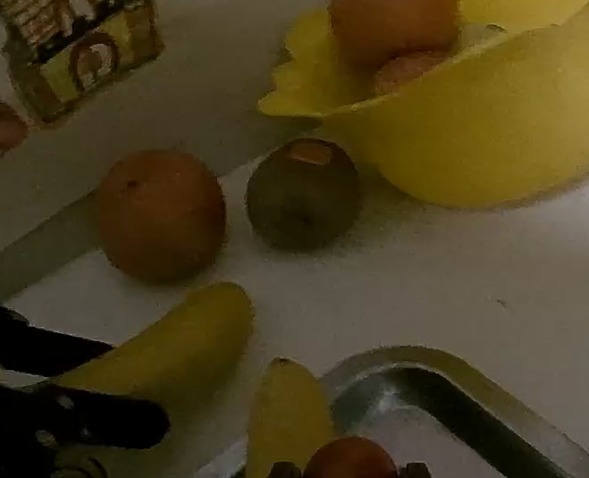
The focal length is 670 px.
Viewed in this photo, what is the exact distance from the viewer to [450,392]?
243mm

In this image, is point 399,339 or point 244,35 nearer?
point 399,339

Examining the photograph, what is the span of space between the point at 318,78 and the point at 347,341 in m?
0.152

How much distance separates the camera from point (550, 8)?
0.360 m

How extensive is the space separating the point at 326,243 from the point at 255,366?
0.244ft

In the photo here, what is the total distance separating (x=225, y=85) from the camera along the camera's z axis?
0.382m

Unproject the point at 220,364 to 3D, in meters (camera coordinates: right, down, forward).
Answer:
(-0.031, 0.051, 0.270)

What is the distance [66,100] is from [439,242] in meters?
0.204

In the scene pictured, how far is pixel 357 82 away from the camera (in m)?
0.365

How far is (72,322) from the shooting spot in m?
0.338

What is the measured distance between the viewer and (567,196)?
1.076 feet

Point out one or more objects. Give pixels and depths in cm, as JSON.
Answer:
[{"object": "metal tray", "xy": [433, 394], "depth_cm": 24.8}]

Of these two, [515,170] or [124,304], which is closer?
[515,170]

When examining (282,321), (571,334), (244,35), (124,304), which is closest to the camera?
(571,334)

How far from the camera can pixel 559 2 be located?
1.163 ft

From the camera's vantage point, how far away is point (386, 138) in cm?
27.2

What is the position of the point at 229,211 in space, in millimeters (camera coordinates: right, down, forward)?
(-37, -16, 378)

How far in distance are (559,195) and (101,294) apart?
0.247 metres
